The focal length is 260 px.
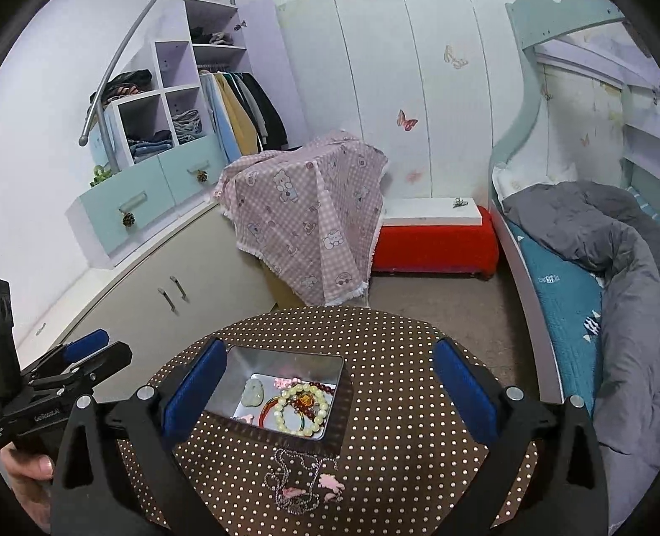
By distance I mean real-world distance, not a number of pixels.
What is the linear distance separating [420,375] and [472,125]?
4.757 ft

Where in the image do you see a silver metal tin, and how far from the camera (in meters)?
[287, 363], 0.280 meters

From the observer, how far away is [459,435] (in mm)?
201

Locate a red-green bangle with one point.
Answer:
[268, 408]

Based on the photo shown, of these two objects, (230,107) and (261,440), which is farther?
(230,107)

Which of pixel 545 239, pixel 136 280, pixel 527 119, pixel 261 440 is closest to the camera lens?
pixel 261 440

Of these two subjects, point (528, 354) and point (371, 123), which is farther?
point (371, 123)

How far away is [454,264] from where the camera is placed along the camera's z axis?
51.75 inches

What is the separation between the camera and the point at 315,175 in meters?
0.884

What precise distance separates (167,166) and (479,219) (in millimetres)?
1468

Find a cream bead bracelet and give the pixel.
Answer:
(300, 409)

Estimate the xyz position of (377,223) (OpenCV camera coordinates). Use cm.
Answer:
(25.5, -23.5, 135.0)

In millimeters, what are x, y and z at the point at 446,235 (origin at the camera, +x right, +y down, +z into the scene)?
(600, -167, 1239)

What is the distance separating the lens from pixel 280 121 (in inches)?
52.45

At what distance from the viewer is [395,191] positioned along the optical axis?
5.061ft

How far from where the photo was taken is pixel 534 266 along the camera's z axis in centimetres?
73.8

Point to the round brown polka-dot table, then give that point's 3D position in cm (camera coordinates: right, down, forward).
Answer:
(392, 392), at (7.2, 14.2, 26.5)

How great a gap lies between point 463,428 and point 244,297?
1.139m

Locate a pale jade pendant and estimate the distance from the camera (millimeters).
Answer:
(253, 392), 295 millimeters

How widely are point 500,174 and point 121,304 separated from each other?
5.967 feet

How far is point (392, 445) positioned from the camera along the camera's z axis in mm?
213

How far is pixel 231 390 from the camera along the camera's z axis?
27.3 cm
